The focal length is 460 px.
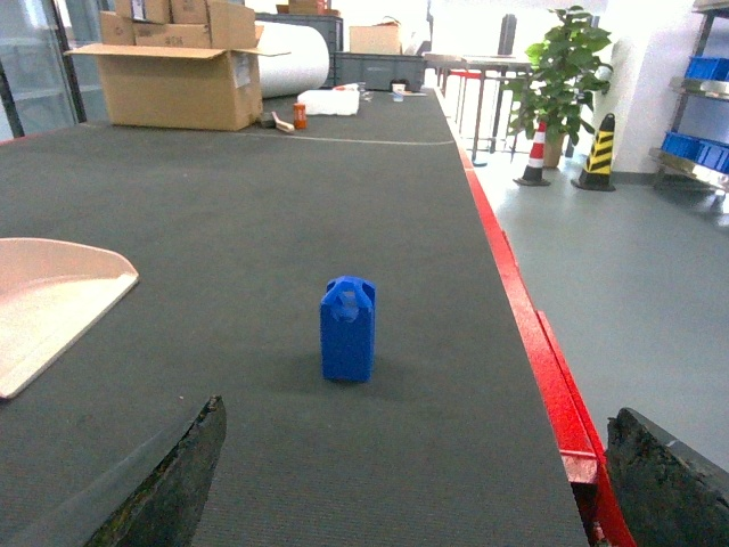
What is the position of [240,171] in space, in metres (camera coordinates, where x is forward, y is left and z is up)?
(1.098, 0.320, 0.276)

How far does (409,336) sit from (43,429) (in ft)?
1.123

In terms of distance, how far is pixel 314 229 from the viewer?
79.2cm

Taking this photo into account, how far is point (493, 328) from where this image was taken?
524mm

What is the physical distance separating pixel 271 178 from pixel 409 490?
34.27 inches

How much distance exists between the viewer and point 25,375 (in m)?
0.419

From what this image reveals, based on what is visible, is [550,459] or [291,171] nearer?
[550,459]

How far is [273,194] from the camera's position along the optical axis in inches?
37.73

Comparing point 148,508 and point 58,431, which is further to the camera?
point 58,431

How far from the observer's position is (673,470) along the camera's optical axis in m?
0.079

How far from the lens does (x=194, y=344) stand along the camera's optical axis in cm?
48.0

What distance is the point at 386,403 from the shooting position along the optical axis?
1.340 ft

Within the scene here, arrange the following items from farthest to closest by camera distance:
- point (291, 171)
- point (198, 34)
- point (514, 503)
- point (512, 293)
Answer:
point (198, 34)
point (291, 171)
point (512, 293)
point (514, 503)

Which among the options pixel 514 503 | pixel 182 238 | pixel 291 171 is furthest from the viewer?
pixel 291 171

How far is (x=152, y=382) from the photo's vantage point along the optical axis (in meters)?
0.426

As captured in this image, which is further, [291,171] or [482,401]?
[291,171]

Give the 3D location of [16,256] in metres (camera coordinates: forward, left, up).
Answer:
(0.548, 0.432, 0.035)

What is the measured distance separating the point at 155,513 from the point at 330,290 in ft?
1.082

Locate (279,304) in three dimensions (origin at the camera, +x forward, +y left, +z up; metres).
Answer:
(0.559, 0.115, -0.023)

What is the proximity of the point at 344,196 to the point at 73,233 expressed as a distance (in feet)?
1.617

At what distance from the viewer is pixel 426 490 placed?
331 millimetres

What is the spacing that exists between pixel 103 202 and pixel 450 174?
0.773 metres

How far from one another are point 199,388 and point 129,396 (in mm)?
61
